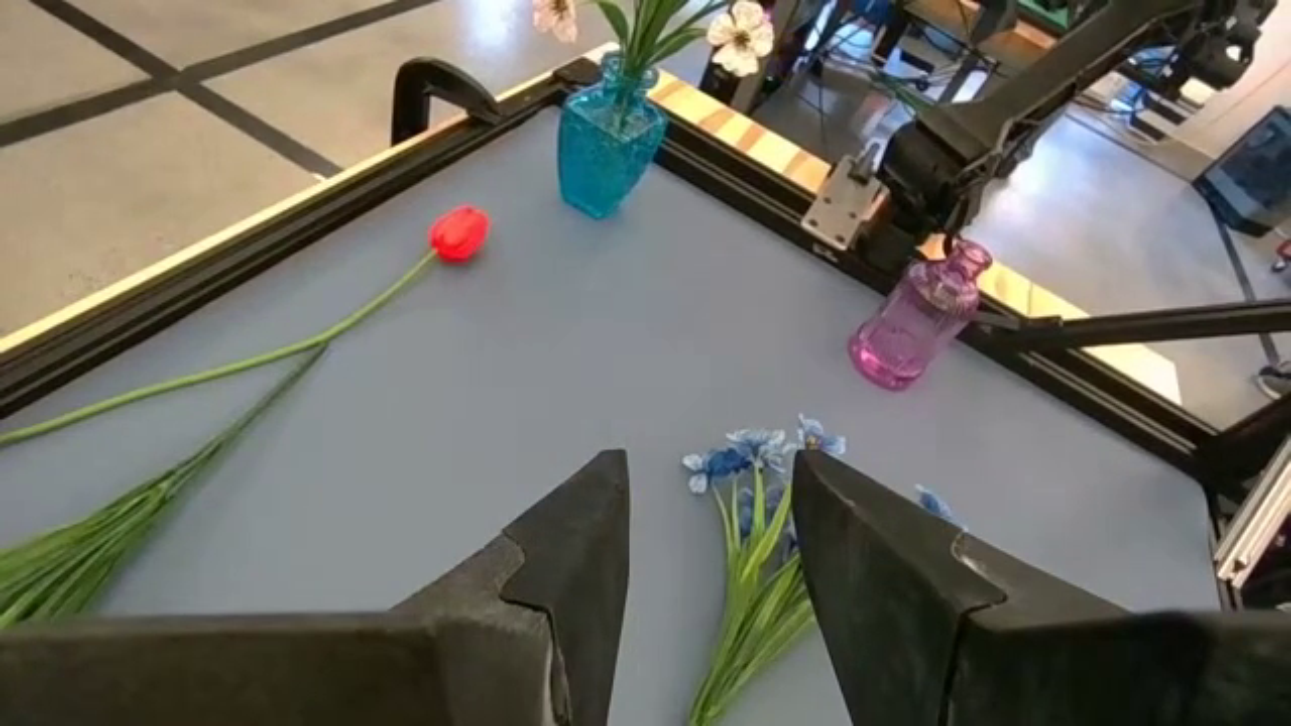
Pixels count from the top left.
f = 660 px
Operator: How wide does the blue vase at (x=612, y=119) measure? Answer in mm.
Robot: I'd estimate 80 millimeters.
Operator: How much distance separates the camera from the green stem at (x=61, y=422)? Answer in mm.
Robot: It's roughly 330 millimeters from the lens.
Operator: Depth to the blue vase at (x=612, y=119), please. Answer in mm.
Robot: 504 millimeters, roughly.
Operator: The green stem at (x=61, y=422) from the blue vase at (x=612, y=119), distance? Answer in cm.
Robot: Estimated: 39.0 centimeters.
